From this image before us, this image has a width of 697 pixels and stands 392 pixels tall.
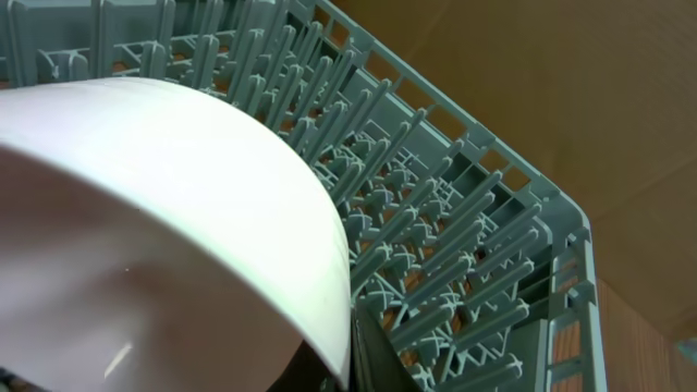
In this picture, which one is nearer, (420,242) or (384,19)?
(420,242)

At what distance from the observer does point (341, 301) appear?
0.264 ft

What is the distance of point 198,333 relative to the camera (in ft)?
0.44

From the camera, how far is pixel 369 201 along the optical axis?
1.221 ft

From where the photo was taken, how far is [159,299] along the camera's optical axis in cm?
13.1

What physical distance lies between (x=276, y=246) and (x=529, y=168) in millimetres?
412

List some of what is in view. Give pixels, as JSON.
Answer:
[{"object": "bowl", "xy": [163, 218]}]

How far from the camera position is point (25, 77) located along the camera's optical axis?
0.902 ft

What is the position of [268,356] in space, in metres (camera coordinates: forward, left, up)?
(0.126, 0.027, -0.058)

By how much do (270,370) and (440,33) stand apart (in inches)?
21.23

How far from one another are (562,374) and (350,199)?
0.727 ft

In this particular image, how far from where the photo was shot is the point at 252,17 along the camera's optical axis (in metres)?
0.43

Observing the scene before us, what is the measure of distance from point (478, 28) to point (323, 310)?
1.784ft

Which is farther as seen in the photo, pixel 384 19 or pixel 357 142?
pixel 384 19

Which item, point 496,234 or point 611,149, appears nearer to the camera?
point 496,234

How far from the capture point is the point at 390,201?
37.0 cm

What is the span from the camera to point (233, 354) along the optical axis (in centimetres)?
13.1

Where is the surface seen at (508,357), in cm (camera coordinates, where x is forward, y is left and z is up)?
(21.6, -10.0, -10.1)
